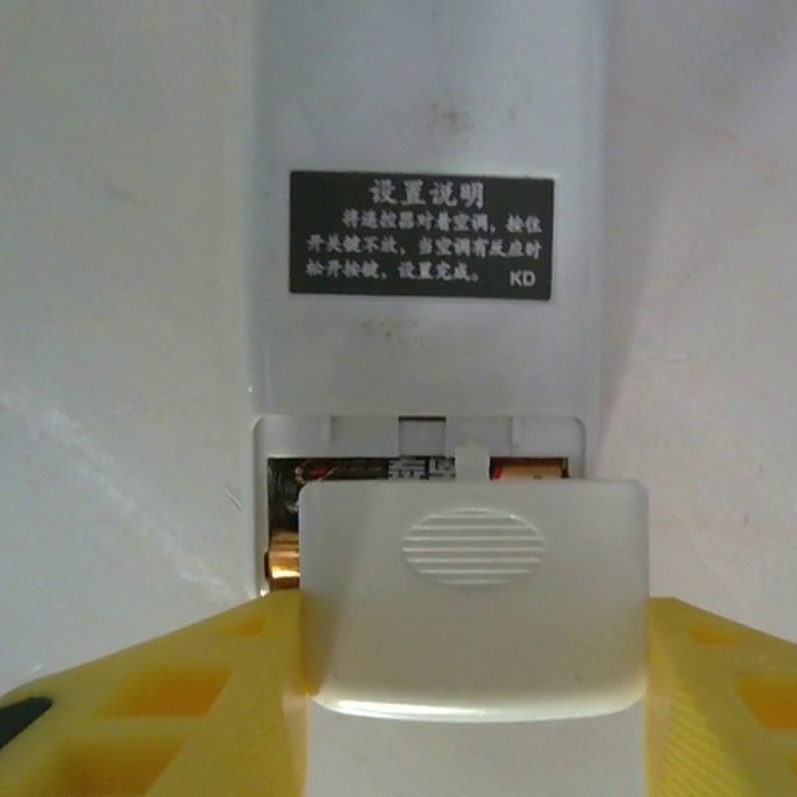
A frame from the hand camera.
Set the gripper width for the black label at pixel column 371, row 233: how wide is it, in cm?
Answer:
1.7 centimetres
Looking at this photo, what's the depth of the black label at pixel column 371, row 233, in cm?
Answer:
9.1 centimetres
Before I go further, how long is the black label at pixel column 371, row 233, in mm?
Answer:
37 millimetres
